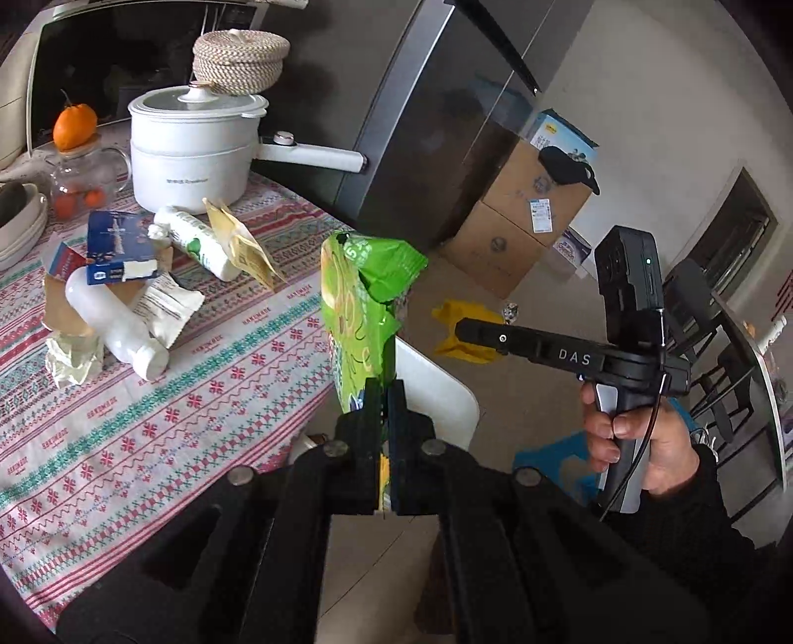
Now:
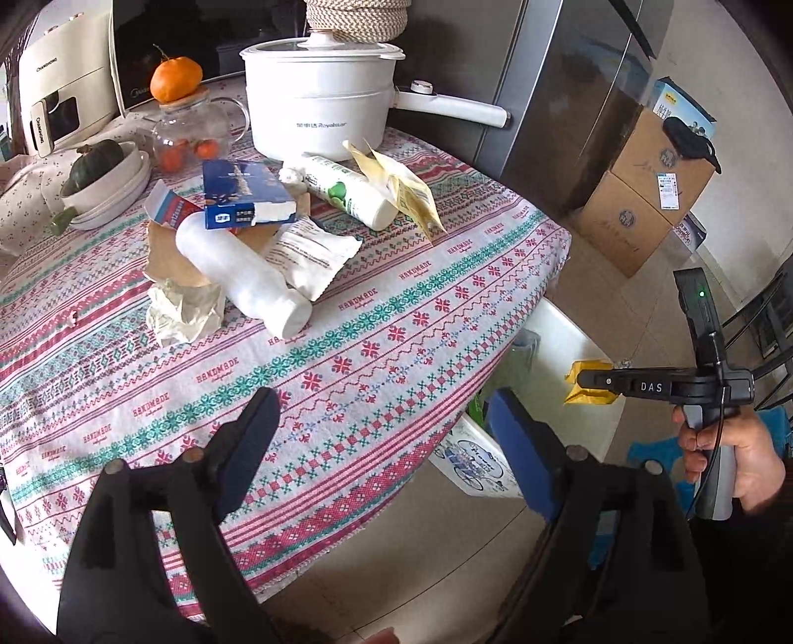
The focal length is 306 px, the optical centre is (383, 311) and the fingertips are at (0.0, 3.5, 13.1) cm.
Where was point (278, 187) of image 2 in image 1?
[146, 244]
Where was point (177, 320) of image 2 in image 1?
[68, 366]
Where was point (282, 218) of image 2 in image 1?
[146, 275]
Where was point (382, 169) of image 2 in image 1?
[232, 225]
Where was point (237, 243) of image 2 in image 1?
[111, 298]
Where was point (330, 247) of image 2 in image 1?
[182, 301]
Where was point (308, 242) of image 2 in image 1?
[165, 297]
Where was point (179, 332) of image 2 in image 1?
[70, 376]
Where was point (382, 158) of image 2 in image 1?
[231, 215]
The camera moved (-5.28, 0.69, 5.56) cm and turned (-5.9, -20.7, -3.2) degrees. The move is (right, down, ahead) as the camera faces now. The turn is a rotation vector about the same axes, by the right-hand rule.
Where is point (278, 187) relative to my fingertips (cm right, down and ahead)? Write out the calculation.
Same point in image 1: (146, 244)
Lens distortion: too large to triangulate
Estimated depth: about 29.4 cm
Right of the camera: about -11.2 cm
Down from the camera: about -13.3 cm
Offset = (right, down, depth) - fingertips = (-11.2, -13.3, 29.4) - (0.0, 3.5, 13.1) = (-11.2, -16.8, 16.3) cm
Would the fingertips close on that exact spot? no
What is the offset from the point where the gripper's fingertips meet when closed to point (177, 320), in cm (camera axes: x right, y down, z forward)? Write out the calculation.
Same point in image 1: (68, 366)
Lens distortion: too large to triangulate
Estimated depth: about 21.0 cm
Right of the camera: about -17.0 cm
Down from the camera: about 0.8 cm
Offset = (right, down, depth) - fingertips = (-17.0, 0.8, 21.0) - (0.0, 3.5, 13.1) = (-17.0, -2.7, 7.9) cm
Would the fingertips close on that exact spot? no
